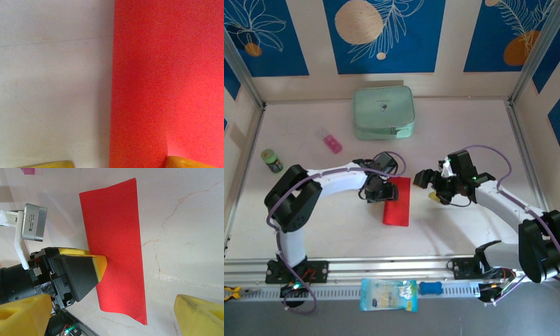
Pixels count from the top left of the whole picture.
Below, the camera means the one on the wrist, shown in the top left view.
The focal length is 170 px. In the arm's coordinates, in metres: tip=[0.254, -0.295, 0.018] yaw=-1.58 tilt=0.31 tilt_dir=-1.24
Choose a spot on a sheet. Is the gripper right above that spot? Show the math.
Sheet: at (179, 83)
Going straight down, the gripper lands at: (115, 165)
Error right in the image ≈ 0.031 m
Error up in the image ≈ 0.043 m
Image right, in the arm's axes = (cos(yaw), sin(yaw)) = (cos(-1.58), sin(-1.58)) = (-0.009, -1.000)
Image up, in the arm's axes = (-sin(yaw), cos(yaw)) = (1.000, -0.009)
Move = error right × image right + error up × image up = 0.031 × (-0.009, -1.000) + 0.043 × (1.000, -0.009) = (0.043, -0.031) m
New position = tip + move = (0.254, -0.295) + (0.043, -0.031) = (0.297, -0.326) m
Distance to move = √(0.043² + (-0.031)²) = 0.053 m
Lined up (within 0.02 m)? 0.053 ≥ 0.02, so no
